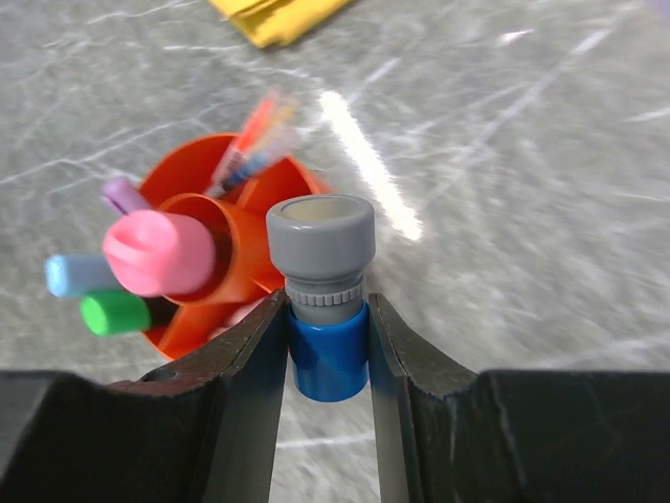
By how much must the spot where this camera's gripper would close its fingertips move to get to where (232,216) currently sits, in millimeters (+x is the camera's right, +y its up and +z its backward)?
(-55, 36, -77)

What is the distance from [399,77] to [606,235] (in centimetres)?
19.7

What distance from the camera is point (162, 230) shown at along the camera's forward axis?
19.5 centimetres

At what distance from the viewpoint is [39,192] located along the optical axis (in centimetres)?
41.4

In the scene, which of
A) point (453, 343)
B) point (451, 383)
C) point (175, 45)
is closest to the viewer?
point (451, 383)

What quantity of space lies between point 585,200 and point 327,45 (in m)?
0.242

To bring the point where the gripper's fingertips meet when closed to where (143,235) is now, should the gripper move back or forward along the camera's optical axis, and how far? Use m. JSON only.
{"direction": "forward", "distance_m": 0.045}

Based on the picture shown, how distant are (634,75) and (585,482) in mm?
356

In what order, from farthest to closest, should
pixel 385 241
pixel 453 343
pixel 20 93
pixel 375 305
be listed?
pixel 20 93, pixel 385 241, pixel 453 343, pixel 375 305

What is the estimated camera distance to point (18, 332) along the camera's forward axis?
40.1 centimetres

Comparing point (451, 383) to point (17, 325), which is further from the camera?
point (17, 325)

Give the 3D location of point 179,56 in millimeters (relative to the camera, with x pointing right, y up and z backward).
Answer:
(-156, 184, -390)

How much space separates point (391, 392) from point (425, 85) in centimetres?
31.1

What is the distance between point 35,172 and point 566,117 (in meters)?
0.495

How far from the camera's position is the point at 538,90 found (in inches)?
12.12

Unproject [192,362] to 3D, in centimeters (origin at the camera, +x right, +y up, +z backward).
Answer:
(-3.0, -2.3, -8.3)

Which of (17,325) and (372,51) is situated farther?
(17,325)

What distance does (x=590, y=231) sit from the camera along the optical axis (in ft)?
0.949

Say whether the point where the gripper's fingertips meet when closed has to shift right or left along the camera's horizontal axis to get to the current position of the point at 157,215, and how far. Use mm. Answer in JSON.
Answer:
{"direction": "left", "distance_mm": 84}

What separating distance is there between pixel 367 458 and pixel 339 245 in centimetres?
25.2

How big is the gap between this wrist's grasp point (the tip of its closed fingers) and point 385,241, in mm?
180

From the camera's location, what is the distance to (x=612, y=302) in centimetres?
28.1

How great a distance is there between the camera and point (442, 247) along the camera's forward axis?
0.313 m

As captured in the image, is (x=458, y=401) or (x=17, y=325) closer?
(x=458, y=401)

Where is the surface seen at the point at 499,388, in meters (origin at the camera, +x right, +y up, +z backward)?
(0.013, -0.011, -0.033)

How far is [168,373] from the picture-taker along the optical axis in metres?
0.076

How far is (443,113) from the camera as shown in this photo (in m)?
0.323
